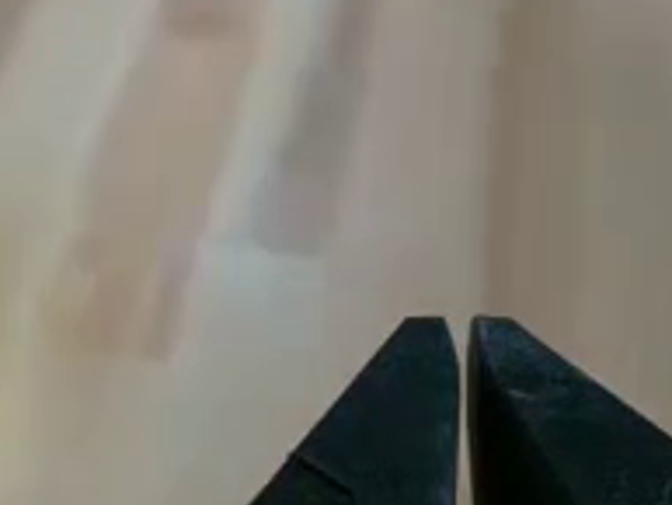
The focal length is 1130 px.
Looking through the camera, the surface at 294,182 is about 15.7 in away.
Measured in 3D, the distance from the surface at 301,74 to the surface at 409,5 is 2.4 in.
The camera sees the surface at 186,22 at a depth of 17.4 in.
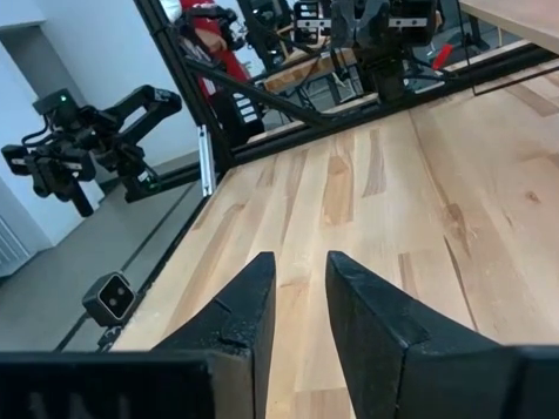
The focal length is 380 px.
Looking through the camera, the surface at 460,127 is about 21.2 in away.
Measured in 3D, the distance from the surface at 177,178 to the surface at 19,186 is 121.1 in.
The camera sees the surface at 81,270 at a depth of 105.4 in.
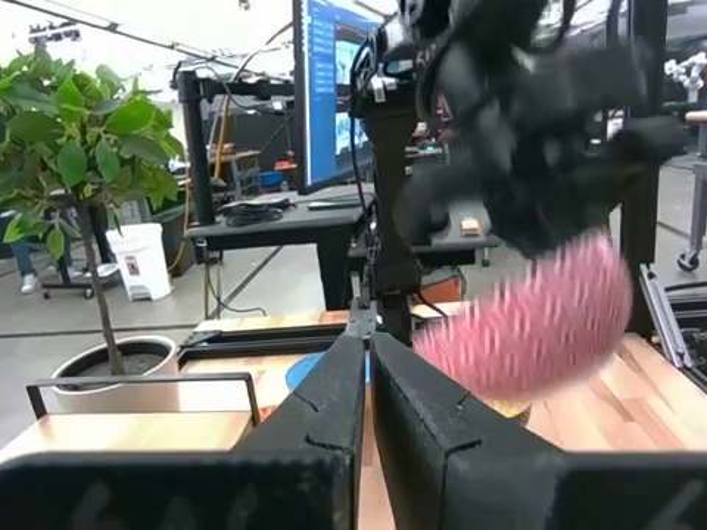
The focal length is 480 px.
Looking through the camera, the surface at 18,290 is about 172.3 in away.
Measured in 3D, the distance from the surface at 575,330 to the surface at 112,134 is 16.1 in.
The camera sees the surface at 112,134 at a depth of 16.8 in.
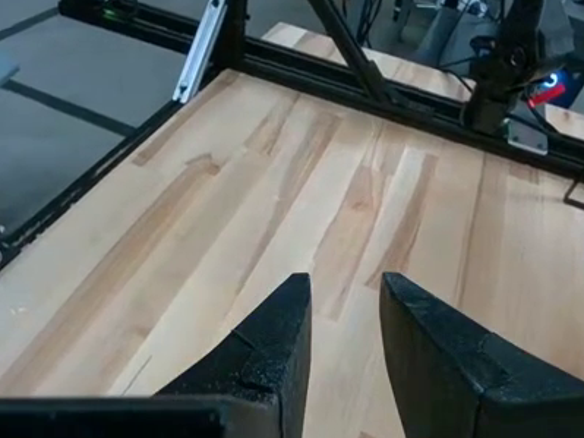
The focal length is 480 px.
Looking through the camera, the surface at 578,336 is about 16.6 in away.
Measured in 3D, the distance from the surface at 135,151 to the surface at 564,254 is 18.7 in.
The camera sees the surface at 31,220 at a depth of 17.2 in.
